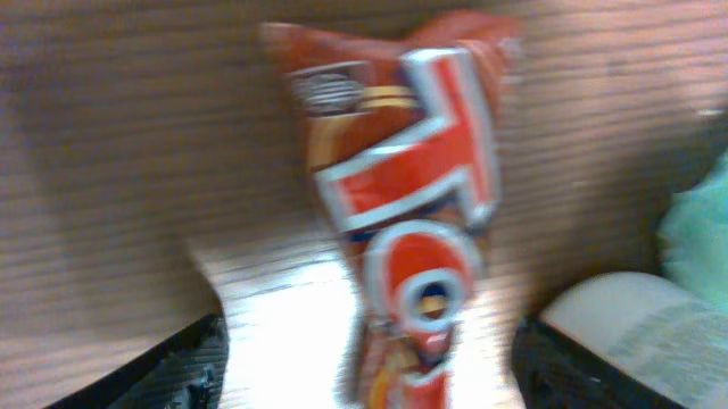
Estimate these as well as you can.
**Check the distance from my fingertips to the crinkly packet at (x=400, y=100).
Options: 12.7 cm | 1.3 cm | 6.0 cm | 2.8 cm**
6.0 cm

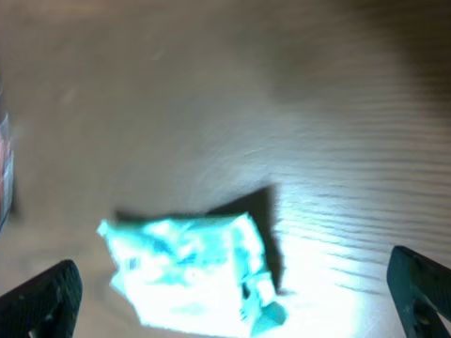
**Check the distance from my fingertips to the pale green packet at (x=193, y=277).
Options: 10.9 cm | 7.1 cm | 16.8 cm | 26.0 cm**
10.9 cm

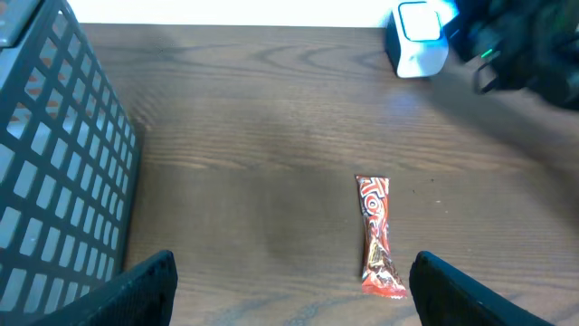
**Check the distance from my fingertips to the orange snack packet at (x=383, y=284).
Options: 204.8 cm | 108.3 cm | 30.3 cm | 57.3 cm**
30.3 cm

